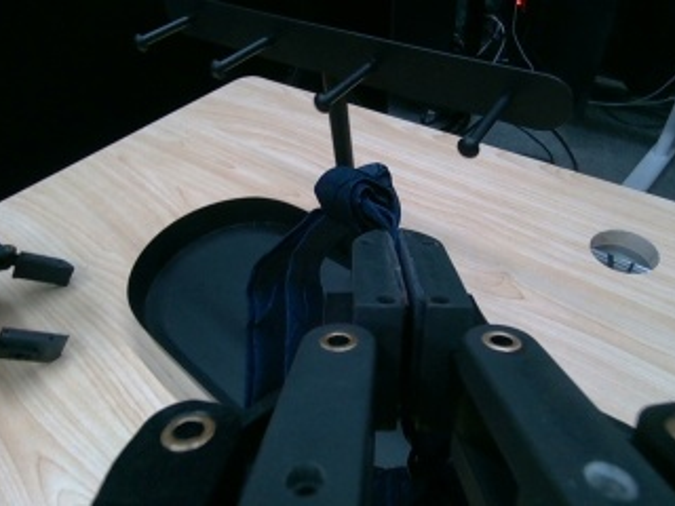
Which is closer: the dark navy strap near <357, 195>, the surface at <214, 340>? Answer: dark navy strap near <357, 195>
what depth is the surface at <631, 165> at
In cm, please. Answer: 143.4
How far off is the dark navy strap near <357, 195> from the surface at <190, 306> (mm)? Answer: 265
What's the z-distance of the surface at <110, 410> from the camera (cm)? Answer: 30.9
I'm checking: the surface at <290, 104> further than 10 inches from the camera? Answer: yep
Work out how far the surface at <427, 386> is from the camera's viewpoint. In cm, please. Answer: 8.0
